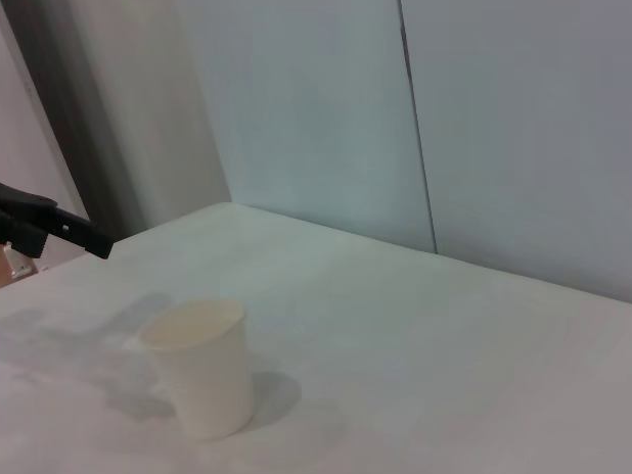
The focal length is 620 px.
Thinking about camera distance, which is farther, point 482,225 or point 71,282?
point 71,282

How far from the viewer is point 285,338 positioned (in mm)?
549

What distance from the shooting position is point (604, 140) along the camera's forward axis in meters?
0.461

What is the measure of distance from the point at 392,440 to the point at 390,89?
0.347 m

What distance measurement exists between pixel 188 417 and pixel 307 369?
4.18 inches

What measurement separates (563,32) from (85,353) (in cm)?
50.3

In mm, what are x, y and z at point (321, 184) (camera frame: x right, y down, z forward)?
(7, -65, 760)

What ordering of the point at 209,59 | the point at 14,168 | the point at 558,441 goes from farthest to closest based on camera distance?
the point at 14,168
the point at 209,59
the point at 558,441

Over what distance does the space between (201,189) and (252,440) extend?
100.1 cm

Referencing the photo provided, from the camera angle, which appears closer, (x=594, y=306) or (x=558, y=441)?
(x=558, y=441)

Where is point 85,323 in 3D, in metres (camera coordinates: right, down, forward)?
(-0.246, 0.092, 0.669)

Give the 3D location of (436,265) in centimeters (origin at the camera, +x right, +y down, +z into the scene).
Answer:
(12.0, 2.8, 61.7)

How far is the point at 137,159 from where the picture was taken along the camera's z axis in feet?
5.216

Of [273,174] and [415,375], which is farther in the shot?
[273,174]

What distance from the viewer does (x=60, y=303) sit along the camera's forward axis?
730 mm

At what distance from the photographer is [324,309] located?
23.02 inches

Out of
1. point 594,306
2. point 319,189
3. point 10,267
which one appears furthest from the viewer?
point 10,267

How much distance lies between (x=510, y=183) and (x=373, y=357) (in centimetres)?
19.5

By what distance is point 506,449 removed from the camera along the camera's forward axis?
375 mm

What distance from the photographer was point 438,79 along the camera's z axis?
558 millimetres

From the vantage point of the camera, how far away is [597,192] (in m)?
0.481

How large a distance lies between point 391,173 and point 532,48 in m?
0.212

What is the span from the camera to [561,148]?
19.30 inches
